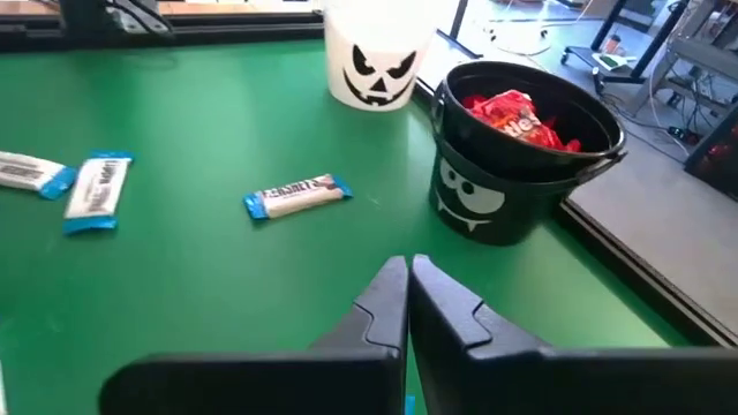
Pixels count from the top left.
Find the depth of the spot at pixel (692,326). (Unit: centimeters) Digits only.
29.2
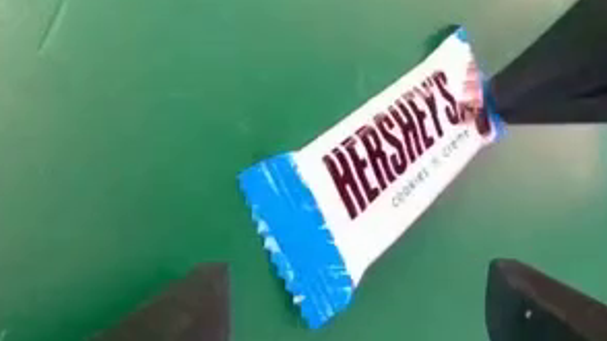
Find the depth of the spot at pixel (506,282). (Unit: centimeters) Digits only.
9.8
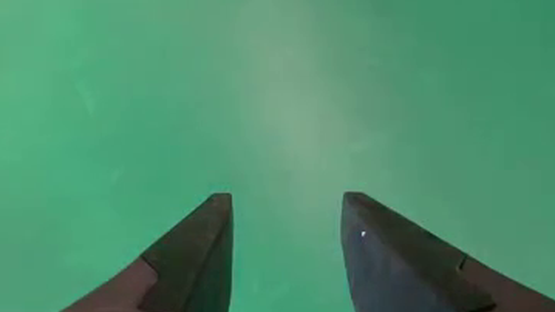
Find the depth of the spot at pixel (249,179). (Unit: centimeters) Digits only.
23.2
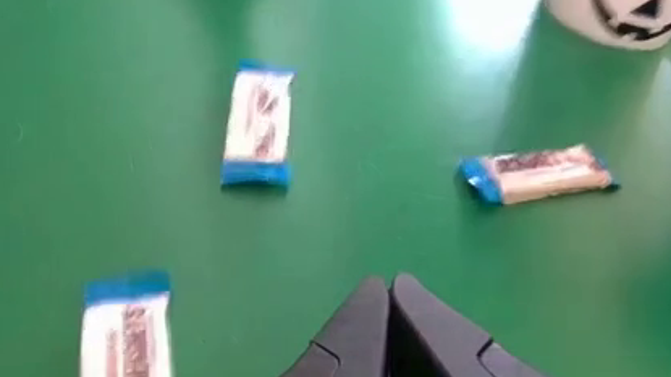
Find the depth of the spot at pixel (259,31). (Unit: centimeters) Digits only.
35.5
